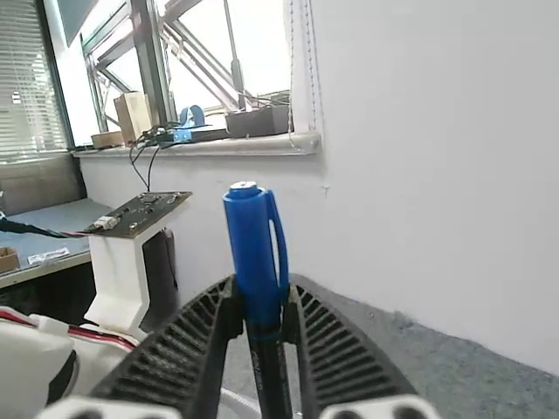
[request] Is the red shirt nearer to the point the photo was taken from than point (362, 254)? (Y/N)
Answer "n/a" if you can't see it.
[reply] n/a
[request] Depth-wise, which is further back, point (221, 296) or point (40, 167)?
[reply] Point (40, 167) is farther.
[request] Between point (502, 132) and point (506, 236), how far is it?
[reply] approx 12.0 cm
